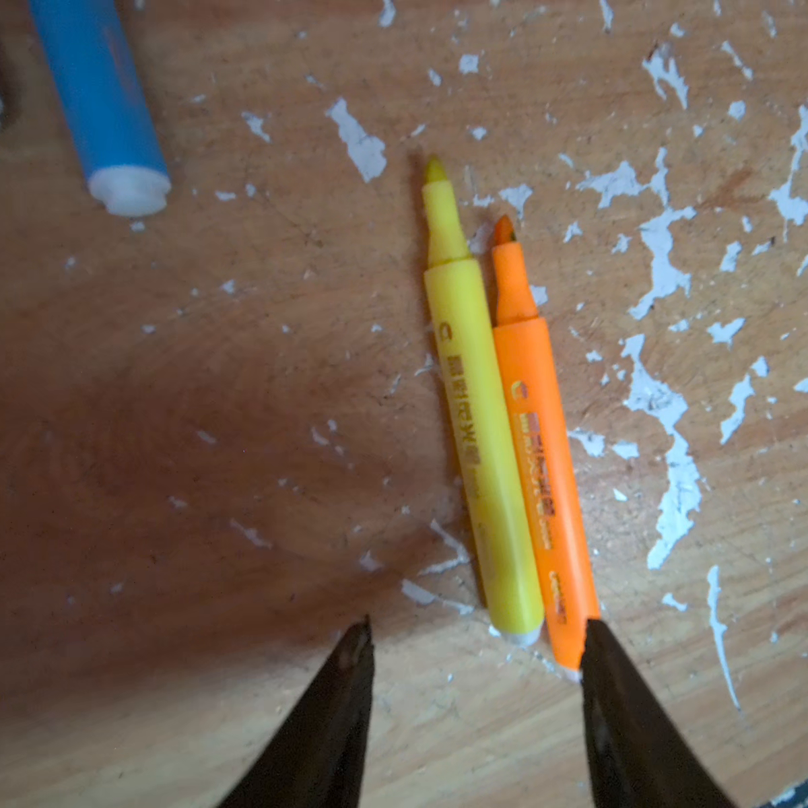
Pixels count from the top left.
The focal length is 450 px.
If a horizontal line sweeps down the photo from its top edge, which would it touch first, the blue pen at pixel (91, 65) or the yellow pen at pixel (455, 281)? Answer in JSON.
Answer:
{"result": "the blue pen"}
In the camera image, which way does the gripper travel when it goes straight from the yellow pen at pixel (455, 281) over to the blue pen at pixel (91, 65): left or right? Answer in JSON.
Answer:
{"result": "left"}
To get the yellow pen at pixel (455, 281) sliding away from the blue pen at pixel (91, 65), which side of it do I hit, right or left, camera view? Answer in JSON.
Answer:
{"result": "left"}
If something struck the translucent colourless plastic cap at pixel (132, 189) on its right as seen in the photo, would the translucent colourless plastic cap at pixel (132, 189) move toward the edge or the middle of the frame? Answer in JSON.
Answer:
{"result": "the edge"}
